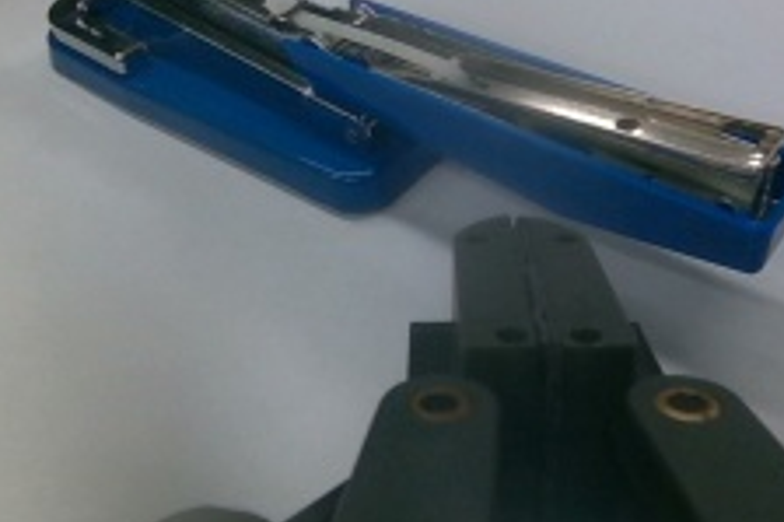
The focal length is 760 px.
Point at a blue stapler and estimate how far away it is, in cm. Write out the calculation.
Location: (337, 96)
Edge pixels: (383, 204), (444, 28)
Span in the image = √((444 − 383)² + (204 − 28)²) = 186 px
Real span ≈ 4.2 cm
Distance = focal length × real span / span in the image = 760 × 4.2 / 186 = 17.2 cm
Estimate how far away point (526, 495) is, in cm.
7.3
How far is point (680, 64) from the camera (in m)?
0.21
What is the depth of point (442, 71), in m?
0.16
